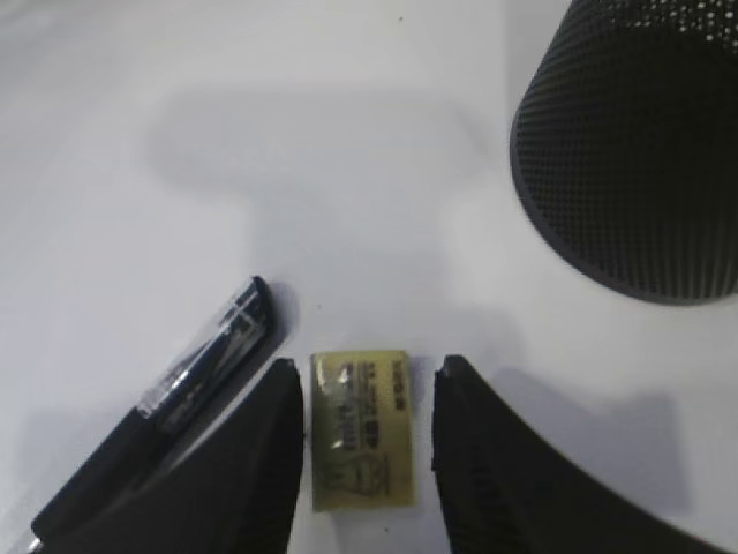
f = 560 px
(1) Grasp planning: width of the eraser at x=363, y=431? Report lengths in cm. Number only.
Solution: 2.1
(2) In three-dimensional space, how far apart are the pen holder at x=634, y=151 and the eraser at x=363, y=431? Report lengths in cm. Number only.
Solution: 7.7
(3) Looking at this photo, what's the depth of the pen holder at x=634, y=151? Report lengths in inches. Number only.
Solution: 4.1
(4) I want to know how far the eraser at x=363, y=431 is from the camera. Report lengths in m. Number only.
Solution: 0.120
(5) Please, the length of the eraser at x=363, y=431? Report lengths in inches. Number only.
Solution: 1.3
